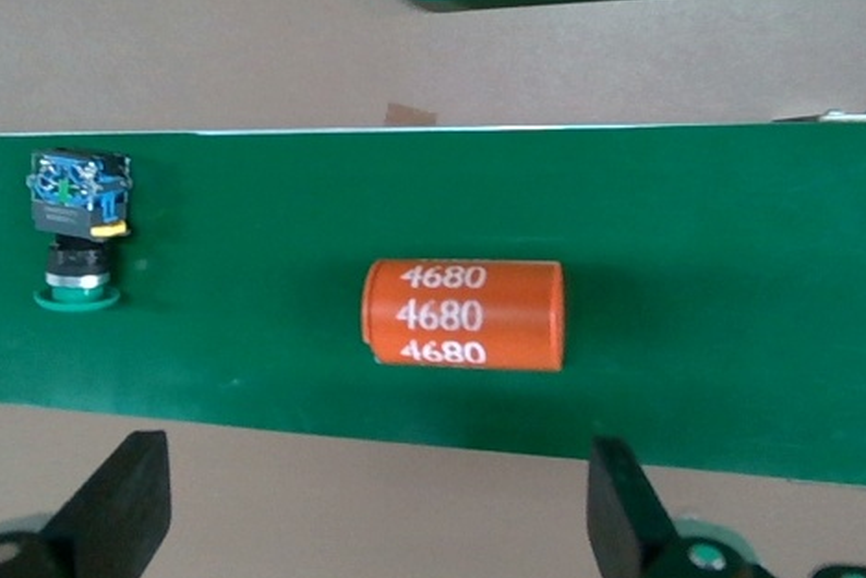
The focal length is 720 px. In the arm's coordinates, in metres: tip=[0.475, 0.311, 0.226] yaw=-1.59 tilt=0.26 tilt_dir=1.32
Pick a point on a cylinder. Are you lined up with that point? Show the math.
Cylinder: at (438, 313)
Going straight down, the gripper lands at: (471, 341)
Gap right in the picture ≈ -0.012 m
Gap up in the picture ≈ 0.011 m
Picture right, in the arm's axes = (cos(yaw), sin(yaw)) = (cos(-1.59), sin(-1.59)) = (-0.019, -1.000)
Picture up, in the arm's axes = (-sin(yaw), cos(yaw)) = (1.000, -0.019)
Move = gap right · picture right + gap up · picture up = -0.012 · (-0.019, -1.000) + 0.011 · (1.000, -0.019) = (0.011, 0.012) m
Target = tip + move = (0.475, 0.311) + (0.011, 0.012) = (0.486, 0.323) m
Length of the move = √(0.011² + 0.012²) = 0.016 m
Lined up (within 0.02 m)? 0.016 < 0.02, so yes
